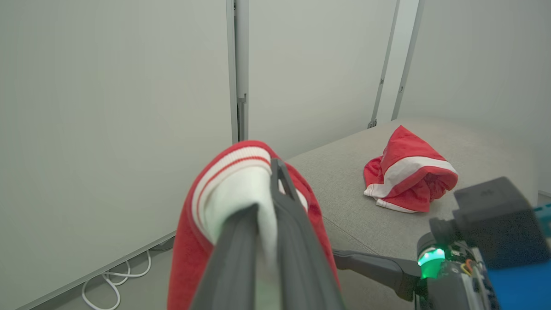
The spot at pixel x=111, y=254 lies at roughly 24.5 inches from the camera.
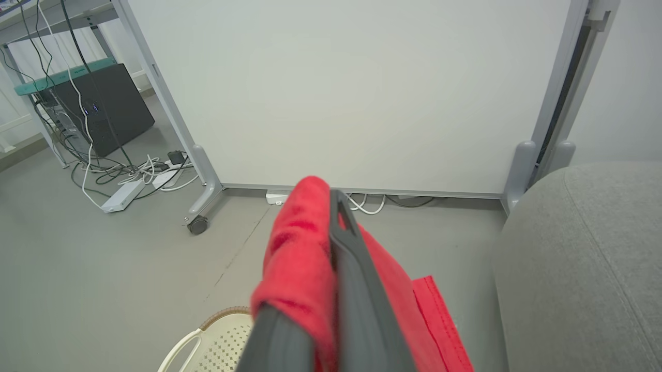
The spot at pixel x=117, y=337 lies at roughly 23.4 inches from the camera.
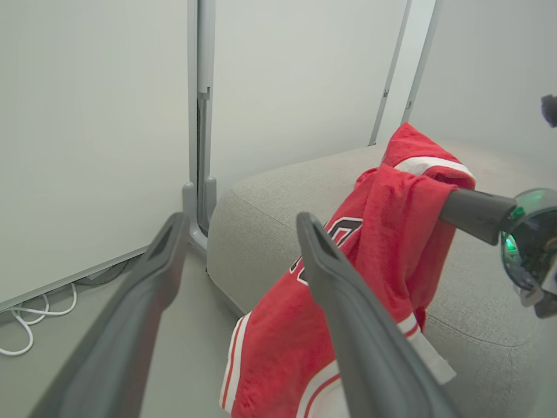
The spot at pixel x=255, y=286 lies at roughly 20.1 inches from the camera.
